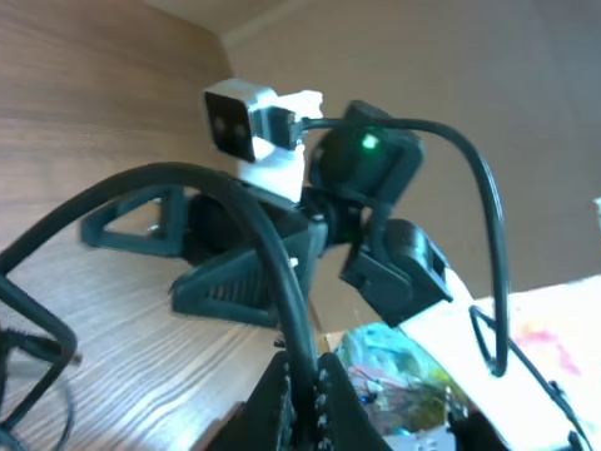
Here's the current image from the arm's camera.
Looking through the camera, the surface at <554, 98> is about 76.0 cm away.
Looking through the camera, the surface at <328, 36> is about 89.6 cm away.
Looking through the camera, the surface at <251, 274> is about 21.3 cm away.
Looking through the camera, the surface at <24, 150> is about 46.8 cm away.
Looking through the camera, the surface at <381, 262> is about 31.0 cm away.
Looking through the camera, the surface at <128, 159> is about 60.7 cm away.
